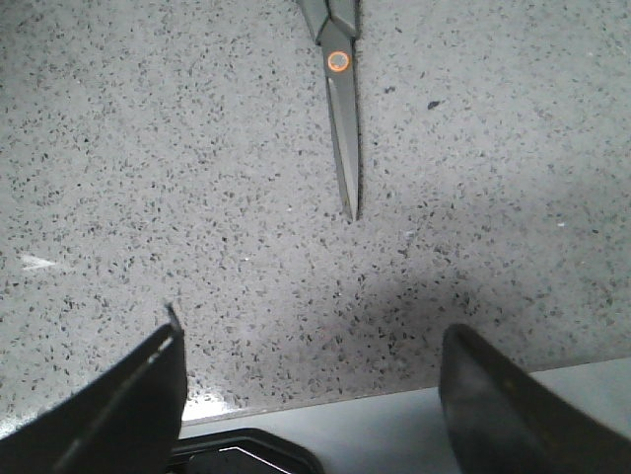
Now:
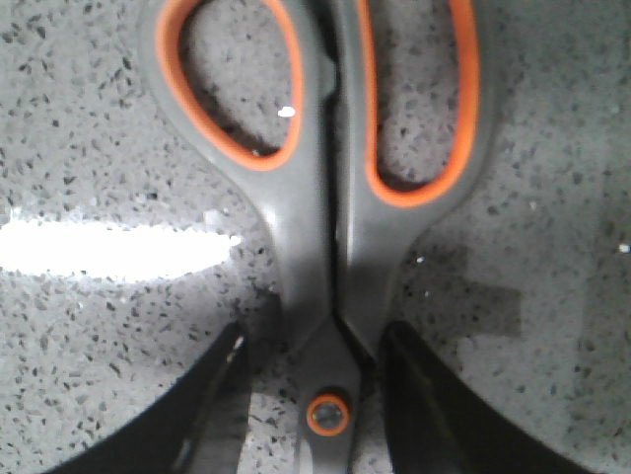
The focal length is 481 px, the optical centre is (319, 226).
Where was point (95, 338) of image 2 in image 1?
[218, 61]
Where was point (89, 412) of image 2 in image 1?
[218, 98]
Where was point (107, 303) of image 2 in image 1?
[222, 44]
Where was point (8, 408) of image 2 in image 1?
[175, 105]
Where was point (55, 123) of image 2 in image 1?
out of view
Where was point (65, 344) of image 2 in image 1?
[203, 67]
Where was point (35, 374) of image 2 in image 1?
[189, 85]
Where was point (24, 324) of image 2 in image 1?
[182, 61]
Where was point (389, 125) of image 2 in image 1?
out of view
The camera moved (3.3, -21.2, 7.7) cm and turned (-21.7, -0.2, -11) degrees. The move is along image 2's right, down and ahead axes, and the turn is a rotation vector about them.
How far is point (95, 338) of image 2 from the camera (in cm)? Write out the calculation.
Same point in image 1: (218, 61)
Lens distortion: small
Corrected for the turn = (218, 61) rotated by (21.7, 0.2, 11) degrees = (257, -208)
Disparity in y = -208 - 338 = -546 px
Pixels from centre = -208 - 226 = -434 px
Depth = (focal length * move down - pixels from centre * move ahead) / disparity = (481 * (-21.2) - (-434) * 7.7) / (-546) = (-10197.2 - (-3341.8)) / (-546) = -6855.4 / (-546) = 12.6 cm
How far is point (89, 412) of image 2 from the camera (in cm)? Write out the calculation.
Same point in image 1: (218, 98)
Lens distortion: small
Corrected for the turn = (218, 98) rotated by (21.7, 0.2, 11) degrees = (250, -152)
Disparity in y = -152 - 412 = -564 px
Pixels from centre = -152 - 226 = -378 px
Depth = (focal length * move down - pixels from centre * move ahead) / disparity = (481 * (-21.2) - (-378) * 7.7) / (-564) = (-10197.2 - (-2910.6)) / (-564) = -7286.6 / (-564) = 12.9 cm
